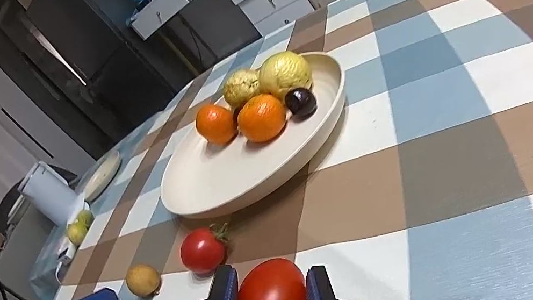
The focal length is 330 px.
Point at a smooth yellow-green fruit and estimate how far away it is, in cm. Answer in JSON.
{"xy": [286, 71], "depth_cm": 27.6}
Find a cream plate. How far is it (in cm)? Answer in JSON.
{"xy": [208, 180], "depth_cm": 30.9}
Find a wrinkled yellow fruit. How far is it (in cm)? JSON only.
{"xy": [142, 279], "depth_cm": 23.7}
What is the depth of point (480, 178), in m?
0.14
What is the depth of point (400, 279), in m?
0.14
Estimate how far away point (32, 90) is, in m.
2.31
